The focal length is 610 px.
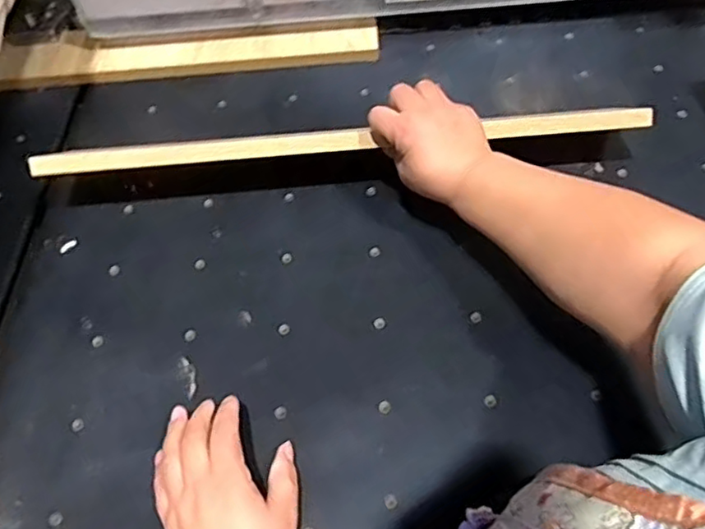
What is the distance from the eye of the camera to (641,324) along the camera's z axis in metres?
0.37

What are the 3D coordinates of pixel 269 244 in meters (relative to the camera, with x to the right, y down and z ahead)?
(-0.079, -0.019, 0.580)

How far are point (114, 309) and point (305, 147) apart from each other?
226 mm

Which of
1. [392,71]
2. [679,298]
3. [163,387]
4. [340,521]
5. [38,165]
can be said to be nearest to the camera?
[679,298]

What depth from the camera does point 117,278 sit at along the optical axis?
1.861 feet

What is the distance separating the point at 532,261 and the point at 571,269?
0.115ft

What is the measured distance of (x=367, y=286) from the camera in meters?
0.54

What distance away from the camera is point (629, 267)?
0.37 m

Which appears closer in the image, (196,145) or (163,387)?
(163,387)

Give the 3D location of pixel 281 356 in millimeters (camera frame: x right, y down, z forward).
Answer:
(-59, 77, 509)

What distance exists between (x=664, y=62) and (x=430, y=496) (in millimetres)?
552

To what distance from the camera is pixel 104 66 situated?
29.18 inches

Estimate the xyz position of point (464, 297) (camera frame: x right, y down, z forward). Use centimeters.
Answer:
(9.8, 2.9, 53.1)

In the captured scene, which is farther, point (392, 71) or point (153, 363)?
point (392, 71)

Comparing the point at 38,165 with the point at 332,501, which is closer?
the point at 332,501

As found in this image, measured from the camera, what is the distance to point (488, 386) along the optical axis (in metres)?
0.48

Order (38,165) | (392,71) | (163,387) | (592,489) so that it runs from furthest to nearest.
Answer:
(392,71), (38,165), (163,387), (592,489)

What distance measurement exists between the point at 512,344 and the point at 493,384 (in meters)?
0.04

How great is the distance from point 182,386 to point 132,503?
9.5 cm

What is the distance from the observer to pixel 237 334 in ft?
1.73

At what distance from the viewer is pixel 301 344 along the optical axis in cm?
51.4

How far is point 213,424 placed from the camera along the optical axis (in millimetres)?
432

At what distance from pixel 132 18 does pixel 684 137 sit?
2.031 ft
